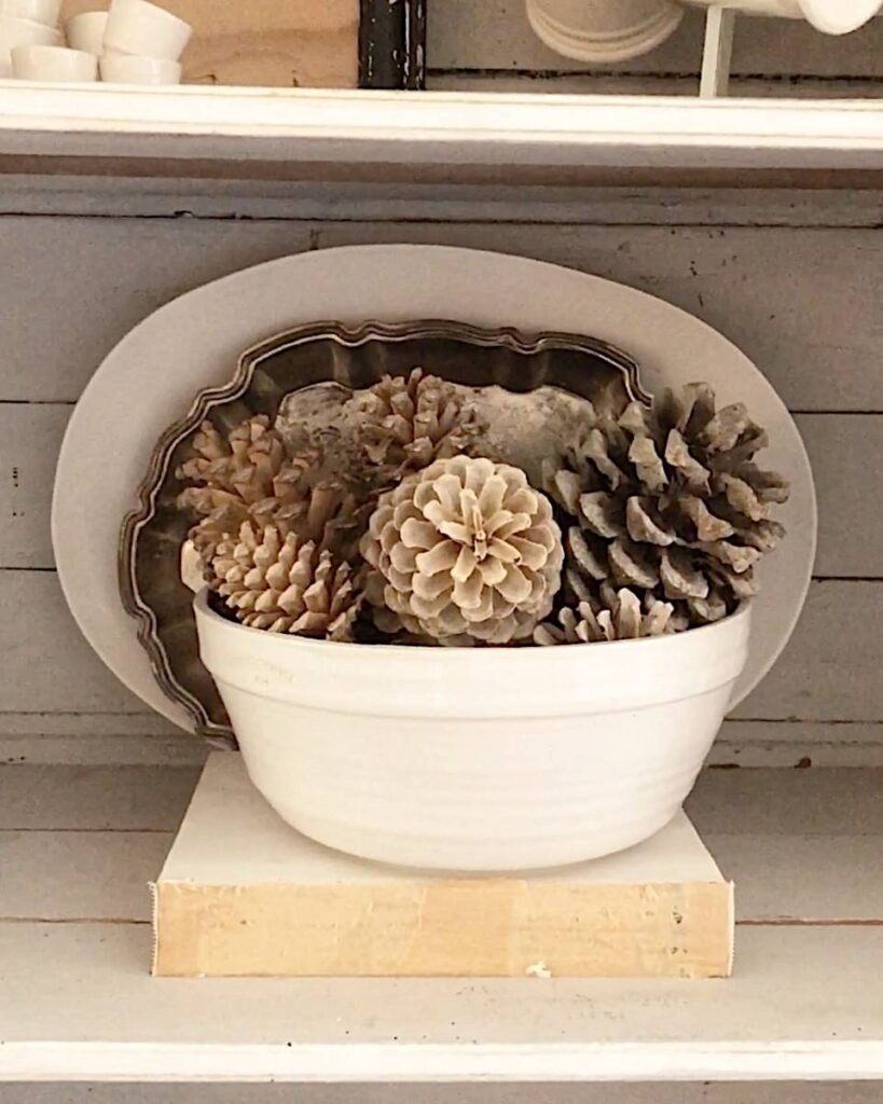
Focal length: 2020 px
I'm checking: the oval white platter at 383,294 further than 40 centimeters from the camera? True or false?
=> True.
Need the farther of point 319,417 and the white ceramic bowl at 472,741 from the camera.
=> point 319,417
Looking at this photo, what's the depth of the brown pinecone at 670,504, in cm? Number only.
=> 90
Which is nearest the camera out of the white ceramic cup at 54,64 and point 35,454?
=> white ceramic cup at 54,64
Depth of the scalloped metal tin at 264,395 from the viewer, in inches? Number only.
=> 42
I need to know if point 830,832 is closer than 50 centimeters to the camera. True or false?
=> False.
